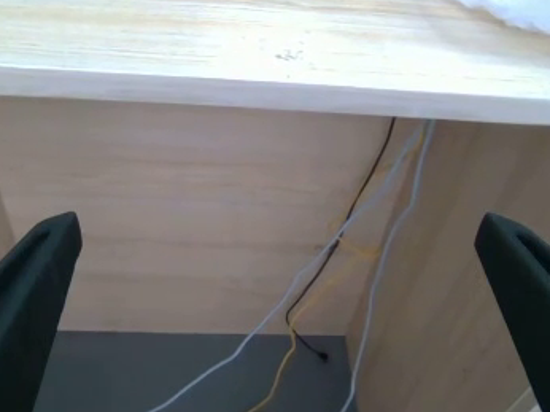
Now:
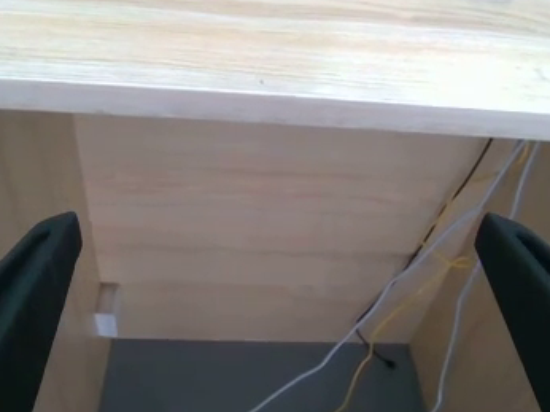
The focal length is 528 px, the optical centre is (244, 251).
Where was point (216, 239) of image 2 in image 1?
[133, 229]
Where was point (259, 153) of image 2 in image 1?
[162, 142]
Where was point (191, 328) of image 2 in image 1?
[122, 319]
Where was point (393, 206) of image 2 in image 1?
[304, 195]
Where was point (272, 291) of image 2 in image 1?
[197, 282]
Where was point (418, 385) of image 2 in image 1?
[348, 377]
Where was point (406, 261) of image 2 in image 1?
[326, 252]
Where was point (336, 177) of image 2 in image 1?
[242, 166]
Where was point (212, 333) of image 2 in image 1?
[144, 324]
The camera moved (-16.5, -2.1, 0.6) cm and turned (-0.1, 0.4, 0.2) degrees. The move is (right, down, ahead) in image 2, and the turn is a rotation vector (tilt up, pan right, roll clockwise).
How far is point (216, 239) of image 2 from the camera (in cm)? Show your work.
Same point in image 1: (133, 229)
Lens distortion: small
Without the rotation = (133, 229) rotated by (0.1, -0.4, -0.2) degrees = (129, 228)
Disparity in x = 129 - 216 = -87 px
Pixels from centre = 129 - 244 = -115 px
Depth = (focal length · move right - pixels from centre · move ahead) / disparity = (528 · (-16.5) - (-115) · 0.6) / (-87) = (-8712 - (-69)) / (-87) = -8643 / (-87) = 99.3 cm
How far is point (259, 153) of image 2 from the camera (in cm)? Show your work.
Same point in image 1: (162, 142)
Lens distortion: small
Without the rotation = (162, 142) rotated by (0.1, -0.4, -0.2) degrees = (158, 141)
Disparity in x = 158 - 259 = -101 px
Pixels from centre = 158 - 244 = -86 px
Depth = (focal length · move right - pixels from centre · move ahead) / disparity = (528 · (-16.5) - (-86) · 0.6) / (-101) = (-8712 - (-51.6)) / (-101) = -8660.4 / (-101) = 85.7 cm
